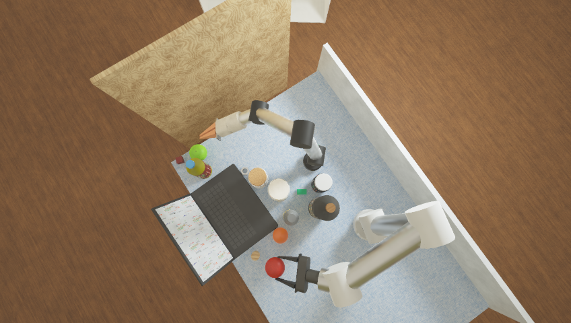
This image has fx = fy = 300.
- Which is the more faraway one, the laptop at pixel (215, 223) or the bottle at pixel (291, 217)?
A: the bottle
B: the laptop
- B
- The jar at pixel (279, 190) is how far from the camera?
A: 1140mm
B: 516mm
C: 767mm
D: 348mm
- A
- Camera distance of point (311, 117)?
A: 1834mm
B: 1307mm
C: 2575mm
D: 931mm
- B
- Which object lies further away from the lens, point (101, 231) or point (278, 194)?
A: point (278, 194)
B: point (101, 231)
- B
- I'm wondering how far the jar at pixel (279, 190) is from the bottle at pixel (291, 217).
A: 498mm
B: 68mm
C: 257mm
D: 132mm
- D
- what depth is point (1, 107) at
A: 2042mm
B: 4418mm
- A
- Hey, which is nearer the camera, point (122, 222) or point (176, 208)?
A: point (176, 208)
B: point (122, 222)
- A
